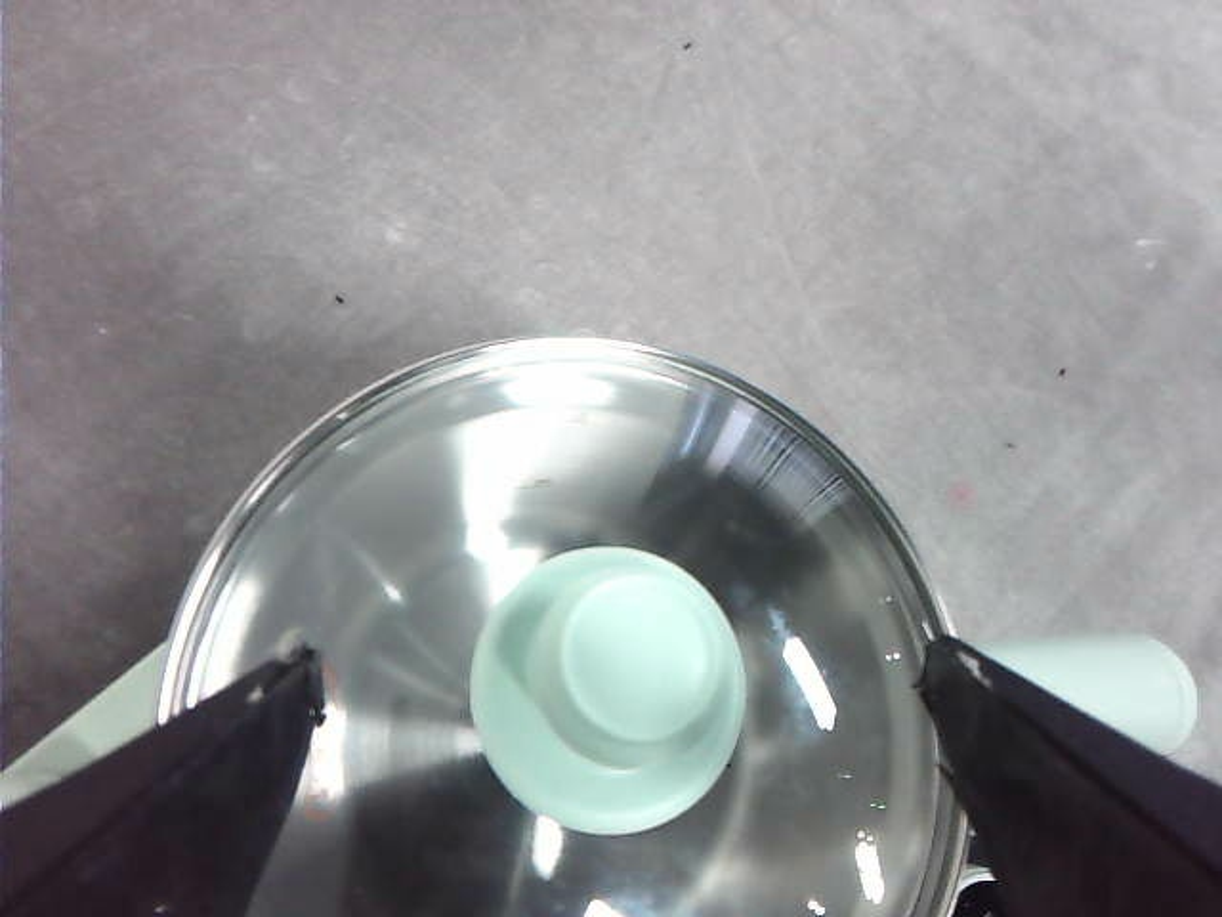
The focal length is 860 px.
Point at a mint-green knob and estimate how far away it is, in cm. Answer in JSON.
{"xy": [611, 681], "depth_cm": 13.3}
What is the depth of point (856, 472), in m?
0.20
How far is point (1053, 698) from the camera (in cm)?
10.0
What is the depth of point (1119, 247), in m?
0.44
